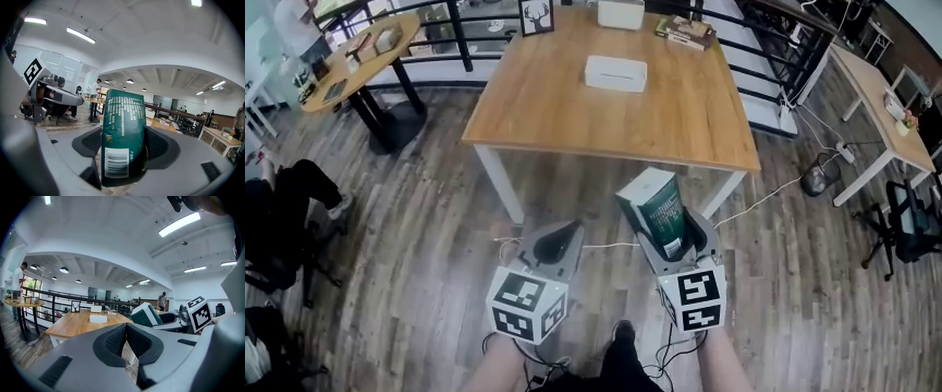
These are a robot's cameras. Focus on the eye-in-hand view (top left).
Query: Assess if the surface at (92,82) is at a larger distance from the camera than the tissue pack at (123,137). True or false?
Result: True
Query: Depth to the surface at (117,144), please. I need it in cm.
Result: 6.2 centimeters
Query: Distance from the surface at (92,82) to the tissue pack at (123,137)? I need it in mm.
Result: 3858 millimeters
